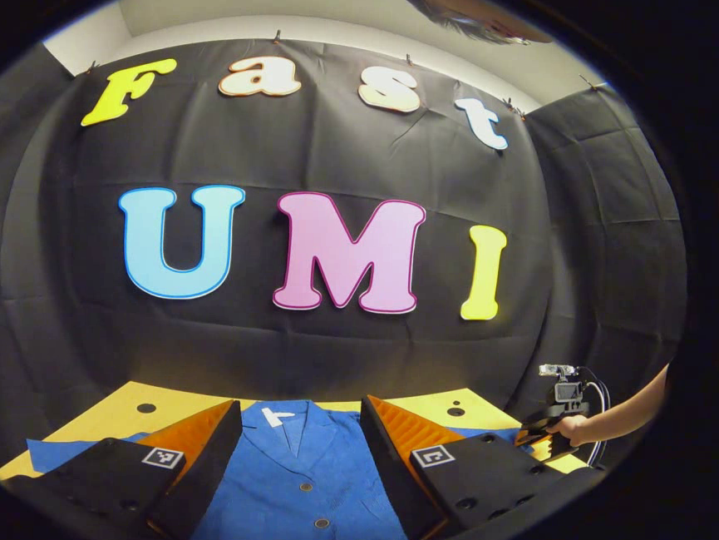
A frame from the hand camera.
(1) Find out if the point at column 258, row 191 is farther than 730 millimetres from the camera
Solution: no
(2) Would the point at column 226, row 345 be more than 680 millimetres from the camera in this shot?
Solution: no
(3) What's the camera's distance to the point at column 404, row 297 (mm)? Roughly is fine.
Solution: 618 millimetres
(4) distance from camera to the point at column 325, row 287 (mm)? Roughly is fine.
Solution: 562 millimetres
